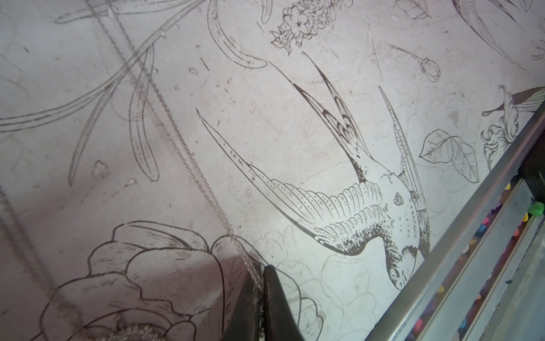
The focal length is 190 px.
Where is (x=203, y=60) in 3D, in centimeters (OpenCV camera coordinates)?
(-3.4, -5.6, 10.7)

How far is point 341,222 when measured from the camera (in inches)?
4.71

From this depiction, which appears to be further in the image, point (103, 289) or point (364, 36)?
point (364, 36)

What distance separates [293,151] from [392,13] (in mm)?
145

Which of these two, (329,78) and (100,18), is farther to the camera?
(329,78)

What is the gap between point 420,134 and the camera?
14.8 centimetres

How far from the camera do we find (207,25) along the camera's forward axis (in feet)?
0.362

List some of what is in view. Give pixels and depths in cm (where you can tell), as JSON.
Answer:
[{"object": "thin linked chain", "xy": [208, 193]}, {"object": "printed worktop", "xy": [295, 133], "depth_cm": 11.8}]

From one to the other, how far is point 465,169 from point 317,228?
0.146m

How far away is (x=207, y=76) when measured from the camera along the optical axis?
4.21 inches

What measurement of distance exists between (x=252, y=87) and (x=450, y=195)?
170 millimetres

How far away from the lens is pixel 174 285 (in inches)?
3.56

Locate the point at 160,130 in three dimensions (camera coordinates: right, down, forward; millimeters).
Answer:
(-52, -17, 97)

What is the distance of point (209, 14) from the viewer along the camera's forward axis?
112 mm

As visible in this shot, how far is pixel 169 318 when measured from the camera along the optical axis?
3.47 inches

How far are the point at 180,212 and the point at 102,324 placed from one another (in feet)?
0.170

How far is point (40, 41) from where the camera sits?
0.286ft
